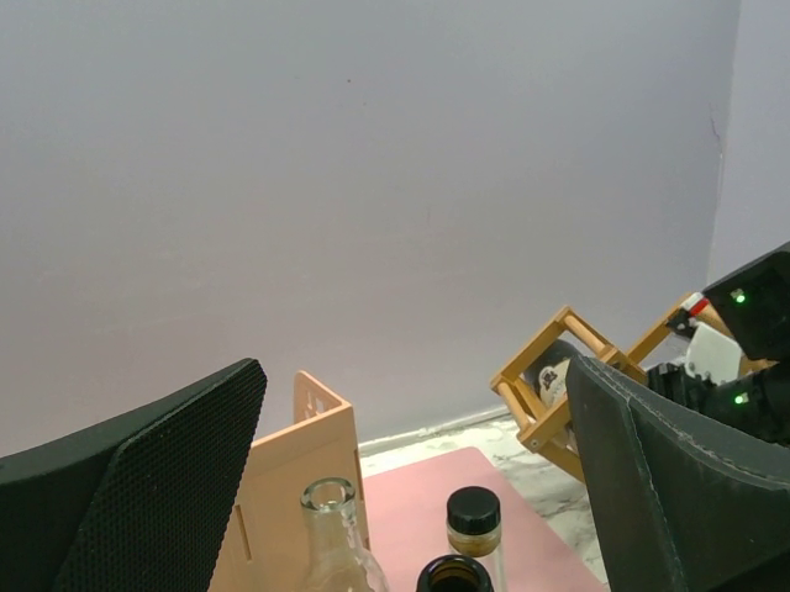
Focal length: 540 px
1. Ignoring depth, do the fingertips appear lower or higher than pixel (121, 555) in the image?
higher
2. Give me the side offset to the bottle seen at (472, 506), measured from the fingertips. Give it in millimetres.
right: 24
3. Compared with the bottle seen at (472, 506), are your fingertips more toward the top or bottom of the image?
top
